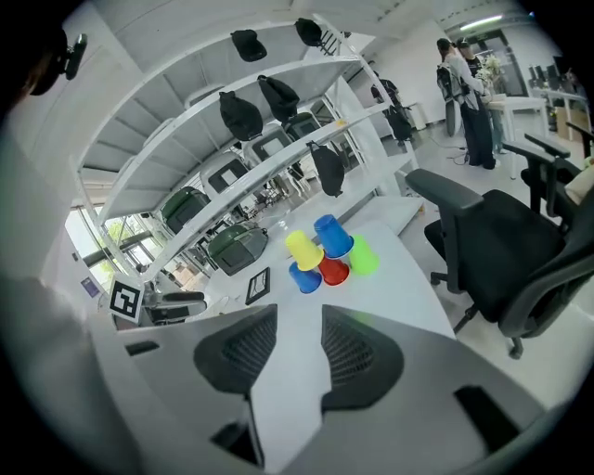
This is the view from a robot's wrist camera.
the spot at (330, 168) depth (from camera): 58.5 cm
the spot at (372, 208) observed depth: 137.7 cm
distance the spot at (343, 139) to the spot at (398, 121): 102.1 cm
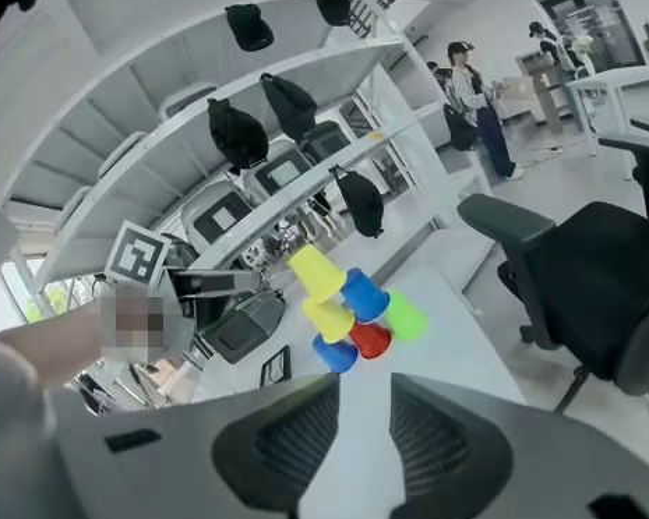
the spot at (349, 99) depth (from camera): 135.5 cm
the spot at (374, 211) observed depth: 71.6 cm
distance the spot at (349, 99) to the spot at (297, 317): 153.6 cm
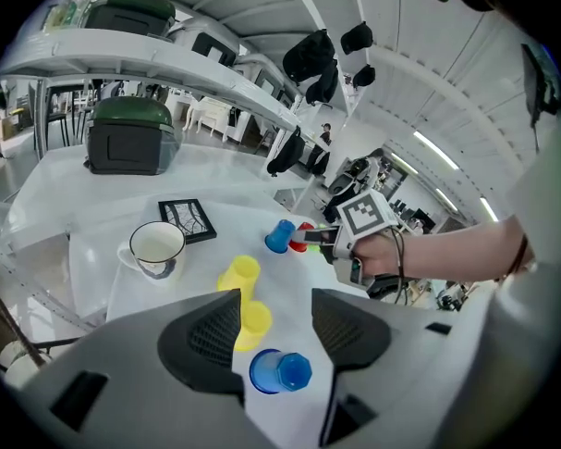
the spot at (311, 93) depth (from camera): 50.0 cm
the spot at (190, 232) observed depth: 28.6 cm
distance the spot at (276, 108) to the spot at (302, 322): 69.2 cm
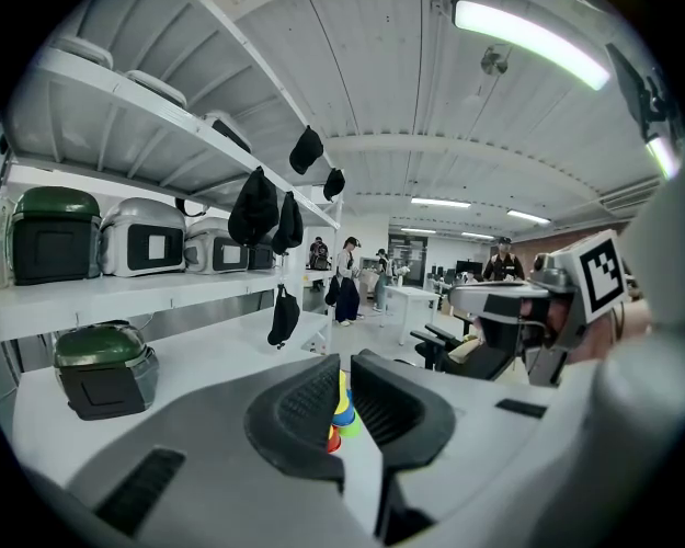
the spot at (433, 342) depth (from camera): 93.5 cm
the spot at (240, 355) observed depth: 68.1 cm
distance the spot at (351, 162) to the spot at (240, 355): 313.6 cm
